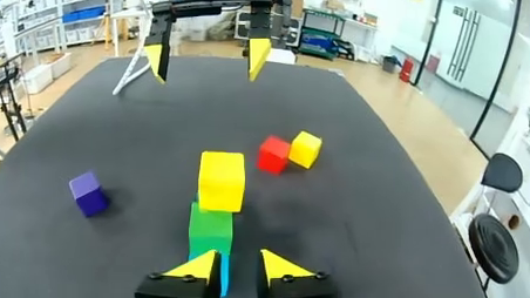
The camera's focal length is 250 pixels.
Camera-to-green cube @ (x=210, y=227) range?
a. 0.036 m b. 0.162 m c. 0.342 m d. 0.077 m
b.
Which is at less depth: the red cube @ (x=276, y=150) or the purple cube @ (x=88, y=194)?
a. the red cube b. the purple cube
b.
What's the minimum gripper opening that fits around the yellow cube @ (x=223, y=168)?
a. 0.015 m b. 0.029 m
b.
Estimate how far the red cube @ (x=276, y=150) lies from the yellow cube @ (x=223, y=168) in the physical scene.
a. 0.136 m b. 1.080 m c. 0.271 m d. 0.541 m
a.
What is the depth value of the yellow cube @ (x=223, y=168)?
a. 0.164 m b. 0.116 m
a.
